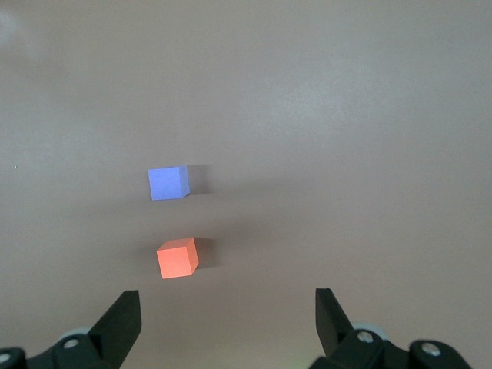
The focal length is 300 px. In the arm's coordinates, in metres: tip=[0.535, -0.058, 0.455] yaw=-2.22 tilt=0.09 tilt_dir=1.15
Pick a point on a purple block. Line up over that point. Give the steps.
Purple block: pixel (168, 183)
Going straight down, the gripper lands at: (260, 184)
Error right in the image ≈ -0.171 m
Error up in the image ≈ 0.011 m
Image right, in the arm's axes = (cos(yaw), sin(yaw)) = (cos(-2.22), sin(-2.22)) = (-0.605, -0.797)
Image up, in the arm's axes = (-sin(yaw), cos(yaw)) = (0.797, -0.605)
Move = error right × image right + error up × image up = -0.171 × (-0.605, -0.797) + 0.011 × (0.797, -0.605) = (0.112, 0.130) m
Target = tip + move = (0.535, -0.058) + (0.112, 0.130) = (0.647, 0.072) m
Distance to move = √(0.112² + 0.130²) = 0.172 m
Lined up before the move (within 0.02 m)? 0.172 ≥ 0.02, so no
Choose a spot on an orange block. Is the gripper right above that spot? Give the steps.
Orange block: pixel (177, 257)
Going straight down, the gripper lands at: (260, 184)
Error right in the image ≈ -0.160 m
Error up in the image ≈ -0.138 m
Image right, in the arm's axes = (cos(yaw), sin(yaw)) = (cos(-2.22), sin(-2.22)) = (-0.605, -0.797)
Image up, in the arm's axes = (-sin(yaw), cos(yaw)) = (0.797, -0.605)
Move = error right × image right + error up × image up = -0.160 × (-0.605, -0.797) + (-0.138) × (0.797, -0.605) = (-0.013, 0.211) m
Target = tip + move = (0.535, -0.058) + (-0.013, 0.211) = (0.522, 0.153) m
Distance to move = √((-0.013)² + 0.211²) = 0.211 m
Lined up (within 0.02 m)? 0.211 ≥ 0.02, so no
